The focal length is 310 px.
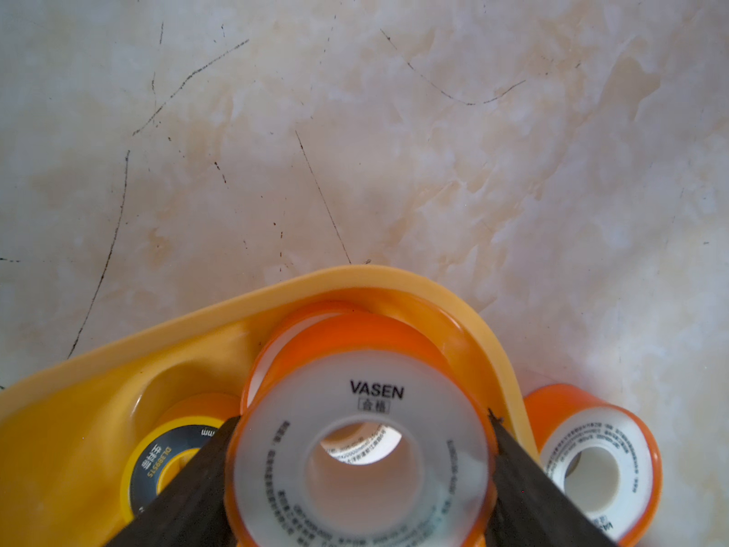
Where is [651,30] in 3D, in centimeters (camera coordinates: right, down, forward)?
(15.5, -12.3, 16.5)

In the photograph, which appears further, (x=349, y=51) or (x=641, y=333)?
(x=641, y=333)

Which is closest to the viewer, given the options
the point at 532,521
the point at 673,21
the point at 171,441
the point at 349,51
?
the point at 532,521

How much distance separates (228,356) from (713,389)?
26.4 centimetres

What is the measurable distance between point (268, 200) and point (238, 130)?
3.2 centimetres

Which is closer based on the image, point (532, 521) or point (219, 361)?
point (532, 521)

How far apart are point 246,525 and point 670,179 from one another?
0.242 meters

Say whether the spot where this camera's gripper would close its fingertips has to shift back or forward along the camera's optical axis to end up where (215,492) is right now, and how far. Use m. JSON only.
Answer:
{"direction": "back", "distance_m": 0.023}

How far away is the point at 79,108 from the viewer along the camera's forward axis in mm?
122

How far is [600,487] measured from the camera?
154 mm

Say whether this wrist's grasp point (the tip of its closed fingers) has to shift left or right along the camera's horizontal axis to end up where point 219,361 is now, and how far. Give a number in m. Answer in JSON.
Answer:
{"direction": "left", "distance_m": 0.060}

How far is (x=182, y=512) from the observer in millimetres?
63

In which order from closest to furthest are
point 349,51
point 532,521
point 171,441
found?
point 532,521 < point 171,441 < point 349,51

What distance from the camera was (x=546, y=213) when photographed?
15.9 centimetres

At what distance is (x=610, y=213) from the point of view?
0.165 metres

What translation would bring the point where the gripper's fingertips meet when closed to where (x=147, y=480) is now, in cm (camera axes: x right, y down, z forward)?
(-7.9, 2.5, 1.8)

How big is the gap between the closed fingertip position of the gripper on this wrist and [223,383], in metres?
0.068

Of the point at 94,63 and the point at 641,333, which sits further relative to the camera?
the point at 641,333

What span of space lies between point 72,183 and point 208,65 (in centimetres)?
7.4

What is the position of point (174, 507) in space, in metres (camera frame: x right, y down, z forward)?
(-0.039, 0.045, 0.063)

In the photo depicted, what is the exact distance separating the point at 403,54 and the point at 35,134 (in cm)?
16.2

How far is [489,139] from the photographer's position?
153 millimetres

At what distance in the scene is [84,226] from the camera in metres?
0.125

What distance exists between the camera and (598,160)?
0.535 ft

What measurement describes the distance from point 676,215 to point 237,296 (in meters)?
0.236

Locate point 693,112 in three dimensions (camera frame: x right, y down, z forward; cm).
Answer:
(18.3, -8.4, 17.2)

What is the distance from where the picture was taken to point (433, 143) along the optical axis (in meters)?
0.148
